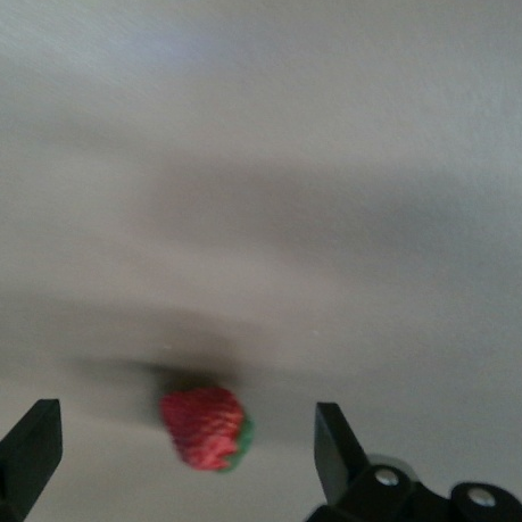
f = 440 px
1. Measure the width of the strawberry at 209,425 from the image.
(A) 2.6 inches
(B) 1.2 inches
(C) 5.4 inches
B
